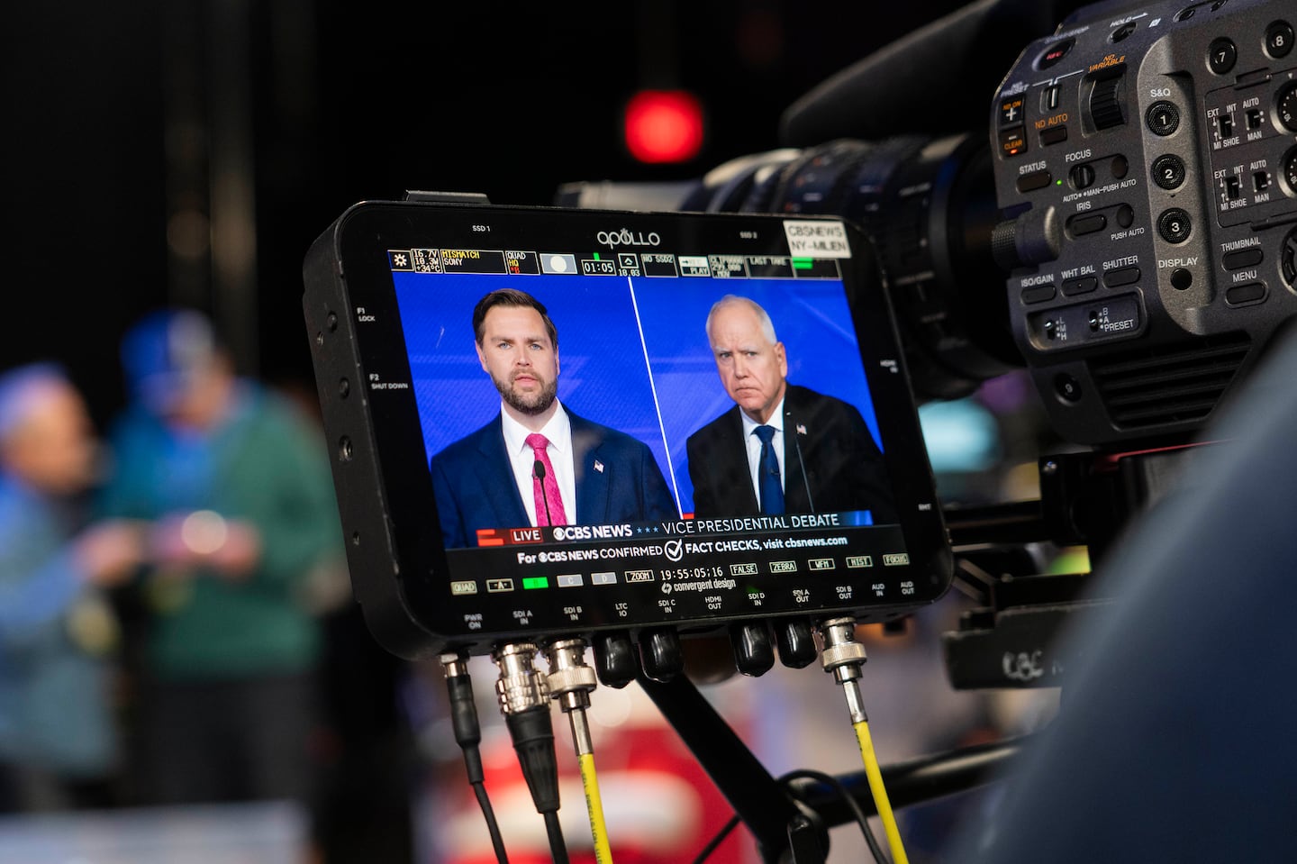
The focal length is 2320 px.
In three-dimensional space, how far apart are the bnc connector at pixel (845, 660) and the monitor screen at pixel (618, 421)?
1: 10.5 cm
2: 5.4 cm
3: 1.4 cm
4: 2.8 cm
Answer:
1
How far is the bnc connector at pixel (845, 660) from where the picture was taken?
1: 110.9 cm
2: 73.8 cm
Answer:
2
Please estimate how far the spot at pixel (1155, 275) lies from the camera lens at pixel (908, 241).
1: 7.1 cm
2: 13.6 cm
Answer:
2
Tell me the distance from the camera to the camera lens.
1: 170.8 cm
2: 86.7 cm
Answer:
2
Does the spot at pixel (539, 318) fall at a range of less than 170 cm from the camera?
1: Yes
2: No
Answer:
1
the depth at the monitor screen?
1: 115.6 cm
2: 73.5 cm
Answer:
2
